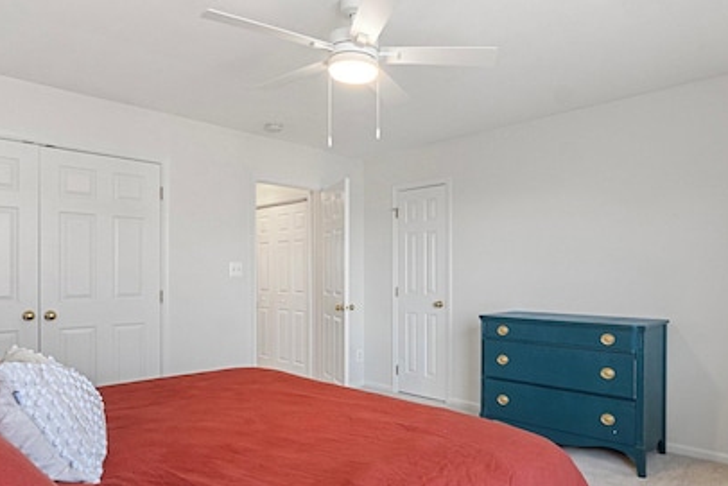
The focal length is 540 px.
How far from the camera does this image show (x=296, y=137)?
4.87m

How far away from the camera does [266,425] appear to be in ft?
5.74

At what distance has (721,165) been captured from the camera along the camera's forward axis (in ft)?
10.4

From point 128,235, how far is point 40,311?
747mm

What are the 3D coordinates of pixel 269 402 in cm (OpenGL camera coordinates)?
(-35, -61, -206)

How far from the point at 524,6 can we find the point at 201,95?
227cm

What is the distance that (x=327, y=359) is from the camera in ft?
16.6

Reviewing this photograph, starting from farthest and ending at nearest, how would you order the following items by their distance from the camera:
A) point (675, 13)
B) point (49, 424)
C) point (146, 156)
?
point (146, 156)
point (675, 13)
point (49, 424)

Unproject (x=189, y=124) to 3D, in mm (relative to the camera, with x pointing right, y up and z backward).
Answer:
(-1317, 887, -4447)

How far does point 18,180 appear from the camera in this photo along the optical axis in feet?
12.1

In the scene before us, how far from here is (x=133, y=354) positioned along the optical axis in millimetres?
4049

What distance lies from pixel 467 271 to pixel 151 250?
2.47 m

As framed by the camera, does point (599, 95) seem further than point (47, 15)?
Yes

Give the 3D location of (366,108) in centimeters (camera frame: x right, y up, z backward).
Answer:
(4, 95, -403)

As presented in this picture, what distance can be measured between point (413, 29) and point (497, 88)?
3.35 ft

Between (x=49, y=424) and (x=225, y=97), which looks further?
(x=225, y=97)

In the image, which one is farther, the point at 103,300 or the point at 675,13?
the point at 103,300

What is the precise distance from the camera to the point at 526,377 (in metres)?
3.48

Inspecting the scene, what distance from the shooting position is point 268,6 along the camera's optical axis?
2.60 meters

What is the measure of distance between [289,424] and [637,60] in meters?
2.71

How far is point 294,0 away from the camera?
2537 millimetres

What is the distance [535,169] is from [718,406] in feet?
6.86

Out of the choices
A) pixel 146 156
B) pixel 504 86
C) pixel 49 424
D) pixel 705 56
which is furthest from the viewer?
pixel 146 156
